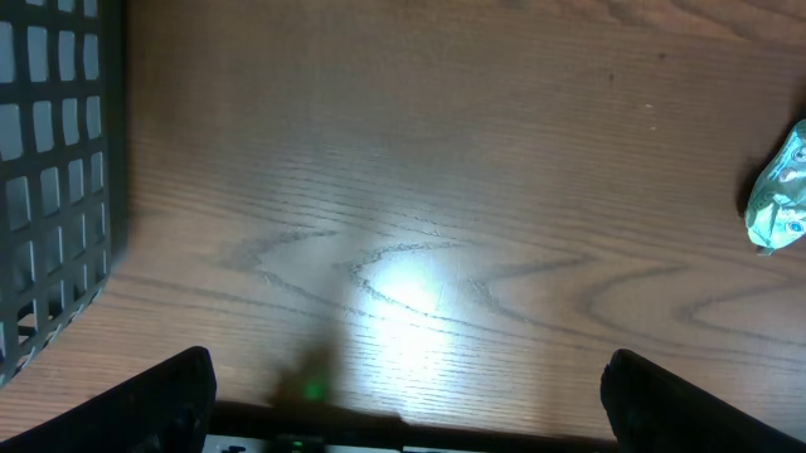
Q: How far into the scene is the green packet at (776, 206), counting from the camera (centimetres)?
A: 30.0cm
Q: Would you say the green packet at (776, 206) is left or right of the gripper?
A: Right
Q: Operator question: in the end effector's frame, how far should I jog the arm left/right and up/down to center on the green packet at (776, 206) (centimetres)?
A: 27.5cm to the right, 4.6cm down
